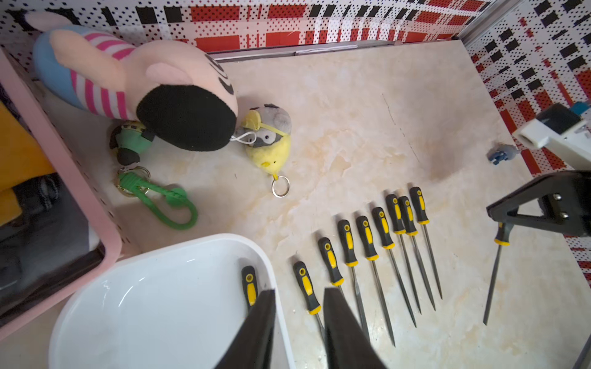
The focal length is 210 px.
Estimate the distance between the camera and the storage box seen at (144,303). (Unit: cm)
21.6
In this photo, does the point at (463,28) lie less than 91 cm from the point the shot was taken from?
yes
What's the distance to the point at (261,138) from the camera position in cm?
25.2
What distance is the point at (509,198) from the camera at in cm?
28.2
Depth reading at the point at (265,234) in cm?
27.5
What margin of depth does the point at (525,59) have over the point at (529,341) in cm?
13.3
